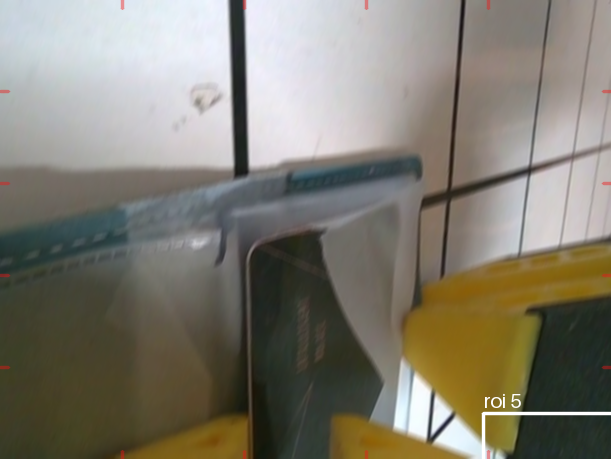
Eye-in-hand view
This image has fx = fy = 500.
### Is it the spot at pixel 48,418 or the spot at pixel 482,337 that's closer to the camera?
the spot at pixel 48,418

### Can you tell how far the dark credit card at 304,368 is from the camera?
9.8 cm

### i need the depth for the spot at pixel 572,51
28.4 cm

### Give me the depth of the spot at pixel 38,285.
6.4 cm

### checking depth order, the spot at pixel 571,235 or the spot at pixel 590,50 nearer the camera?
the spot at pixel 590,50

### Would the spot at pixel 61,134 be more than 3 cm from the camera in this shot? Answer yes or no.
yes

